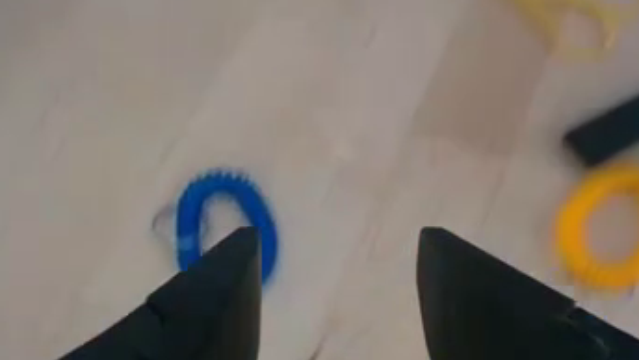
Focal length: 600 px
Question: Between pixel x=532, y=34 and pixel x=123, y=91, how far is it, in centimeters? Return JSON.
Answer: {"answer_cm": 20}

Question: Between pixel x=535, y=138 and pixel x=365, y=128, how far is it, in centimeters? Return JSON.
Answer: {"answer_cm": 8}

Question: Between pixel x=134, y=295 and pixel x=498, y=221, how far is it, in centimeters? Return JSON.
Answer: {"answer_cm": 16}

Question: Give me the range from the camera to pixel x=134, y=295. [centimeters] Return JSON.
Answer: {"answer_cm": 25}

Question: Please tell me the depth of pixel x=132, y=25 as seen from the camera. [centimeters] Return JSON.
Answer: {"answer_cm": 30}

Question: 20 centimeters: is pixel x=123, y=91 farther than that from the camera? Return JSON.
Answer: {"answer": true}

